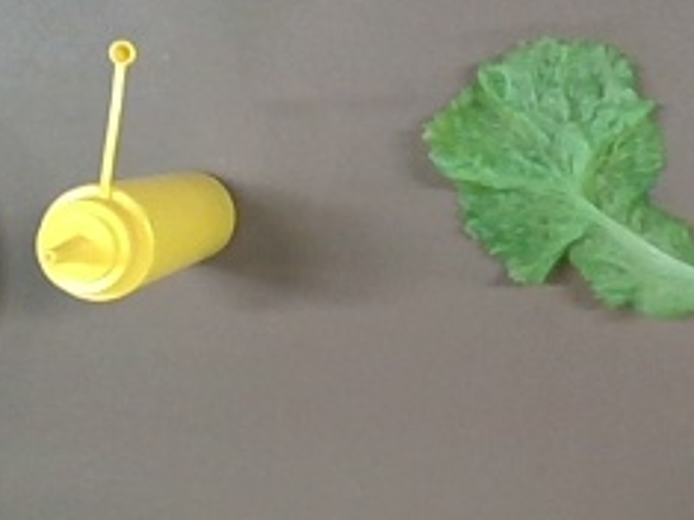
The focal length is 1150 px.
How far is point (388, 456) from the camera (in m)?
0.609
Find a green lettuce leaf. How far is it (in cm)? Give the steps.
Pixel: (547, 143)
Edge pixels: (507, 55), (622, 304)
Apparent size = sqrt((622 - 507)^2 + (304 - 55)^2) = 274 px
Physical size: about 13.9 cm
Depth = focal length * physical size / apparent size = 1150 * 13.9 / 274 = 58.3 cm
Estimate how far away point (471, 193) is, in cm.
58.3
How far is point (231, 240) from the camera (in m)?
0.601
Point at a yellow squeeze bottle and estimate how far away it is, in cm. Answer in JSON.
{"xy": [113, 237], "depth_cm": 45.0}
